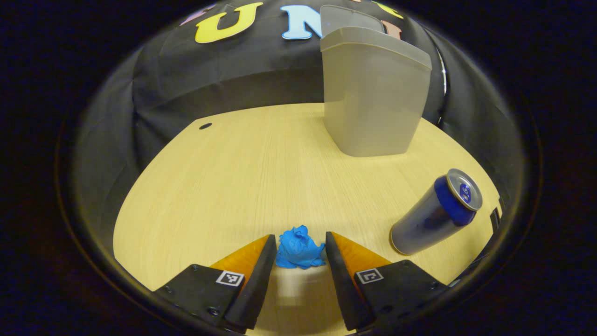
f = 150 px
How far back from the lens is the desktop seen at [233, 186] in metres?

In camera coordinates, the desktop seen at [233, 186] has a depth of 0.240 metres.

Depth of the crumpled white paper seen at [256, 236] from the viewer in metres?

I don't see the crumpled white paper anywhere in the frame.

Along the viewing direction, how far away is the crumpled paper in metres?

From the lens, the crumpled paper is about 0.120 metres away.

